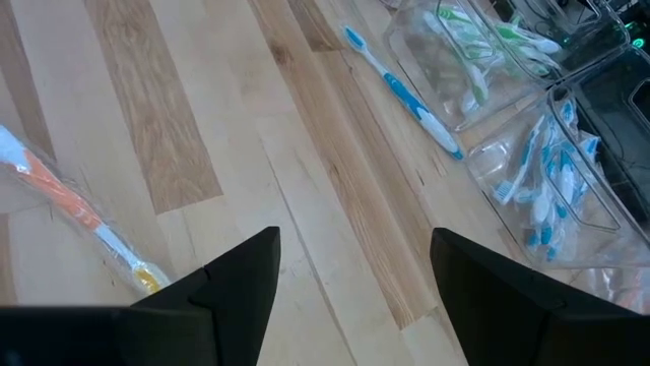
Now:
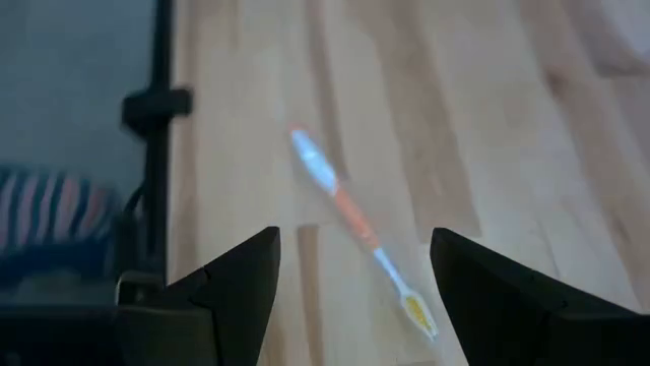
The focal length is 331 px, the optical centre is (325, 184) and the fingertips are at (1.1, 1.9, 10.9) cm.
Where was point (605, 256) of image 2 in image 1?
[328, 198]
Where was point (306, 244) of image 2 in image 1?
out of view
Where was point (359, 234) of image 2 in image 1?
[69, 214]
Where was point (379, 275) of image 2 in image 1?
[103, 253]
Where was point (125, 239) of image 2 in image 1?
out of view
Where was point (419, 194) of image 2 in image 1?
[151, 161]
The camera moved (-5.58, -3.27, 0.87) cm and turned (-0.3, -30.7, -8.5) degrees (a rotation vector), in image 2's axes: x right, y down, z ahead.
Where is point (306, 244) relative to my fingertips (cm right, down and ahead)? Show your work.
In image 1: out of view, so can't triangulate
Depth ≈ 23.9 cm
Right of the camera = (x - centre x) × depth / focal length = (306 - 325) × 23.9 / 331 = -1.4 cm
Down from the camera = (y - centre y) × depth / focal length = (244 - 184) × 23.9 / 331 = 4.3 cm
Offset = (right, down, depth) - fingertips = (-1.4, 4.3, 23.9) - (1.1, 1.9, 10.9) = (-2.5, 2.4, 13.0) cm
Between the fingers? no
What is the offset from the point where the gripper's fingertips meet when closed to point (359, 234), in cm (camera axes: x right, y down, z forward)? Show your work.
In image 1: (69, 214)
Lens distortion: small
With the camera's turn undone = (69, 214) rotated by (0.3, 30.7, 8.5) degrees = (283, 188)
Disparity in x = 283 - 359 = -76 px
Pixels from centre = 283 - 325 = -42 px
Depth = (focal length × move right - pixels from centre × move ahead) / disparity = (331 × (-5.58) - (-42) × 0.87) / (-76) = (-1846.98 - (-36.54)) / (-76) = -1810.44 / (-76) = 23.8 cm
Right of the camera = (x - centre x) × depth / focal length = (359 - 325) × 23.8 / 331 = 2.4 cm
Down from the camera = (y - centre y) × depth / focal length = (234 - 184) × 23.8 / 331 = 3.6 cm
Offset = (right, down, depth) - fingertips = (2.4, 3.6, 23.8) - (1.1, 1.9, 10.9) = (1.3, 1.7, 12.9) cm
Between the fingers? no
